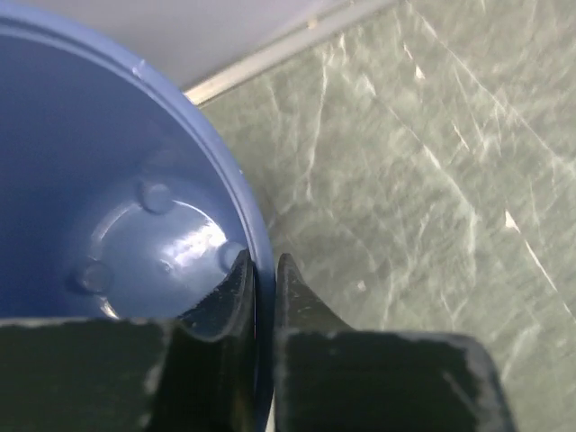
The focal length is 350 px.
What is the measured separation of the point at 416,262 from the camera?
38.4cm

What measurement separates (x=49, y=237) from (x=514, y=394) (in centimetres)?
44.0

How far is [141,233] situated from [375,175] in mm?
279

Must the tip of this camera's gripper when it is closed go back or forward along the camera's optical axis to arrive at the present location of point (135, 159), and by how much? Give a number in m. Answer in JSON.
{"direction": "forward", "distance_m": 0.027}

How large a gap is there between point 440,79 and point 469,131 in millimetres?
69

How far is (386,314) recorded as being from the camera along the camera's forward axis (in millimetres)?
380

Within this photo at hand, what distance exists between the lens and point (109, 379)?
3.1 centimetres

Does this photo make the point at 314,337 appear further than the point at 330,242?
No

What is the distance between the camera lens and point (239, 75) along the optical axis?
424mm

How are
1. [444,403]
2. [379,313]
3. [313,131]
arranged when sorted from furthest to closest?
[313,131] > [379,313] > [444,403]

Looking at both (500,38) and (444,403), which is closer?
(444,403)

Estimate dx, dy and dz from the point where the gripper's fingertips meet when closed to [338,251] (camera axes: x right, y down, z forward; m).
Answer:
(0.063, 0.019, 0.241)

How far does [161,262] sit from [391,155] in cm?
29.5

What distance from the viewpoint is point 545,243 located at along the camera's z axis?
37.8 cm

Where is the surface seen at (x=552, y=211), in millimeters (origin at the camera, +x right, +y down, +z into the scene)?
(291, -8, 381)

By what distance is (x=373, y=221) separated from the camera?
15.40 inches

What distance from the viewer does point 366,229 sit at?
0.391m

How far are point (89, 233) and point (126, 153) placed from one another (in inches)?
2.03

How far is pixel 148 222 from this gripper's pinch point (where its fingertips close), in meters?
0.082

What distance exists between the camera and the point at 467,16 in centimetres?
41.1

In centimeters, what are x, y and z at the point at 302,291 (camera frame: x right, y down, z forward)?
(0.5, 2.1, 10.0)

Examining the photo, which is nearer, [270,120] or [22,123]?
[22,123]

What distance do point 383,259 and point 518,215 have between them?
6.14 inches

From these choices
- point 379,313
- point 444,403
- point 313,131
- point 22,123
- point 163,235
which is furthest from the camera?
point 313,131

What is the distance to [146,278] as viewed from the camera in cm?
19.1

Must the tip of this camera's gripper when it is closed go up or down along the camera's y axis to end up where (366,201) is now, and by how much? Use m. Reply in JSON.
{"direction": "up", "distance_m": 0.037}

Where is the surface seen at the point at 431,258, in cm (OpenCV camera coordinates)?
(15.8, 4.4, 38.3)
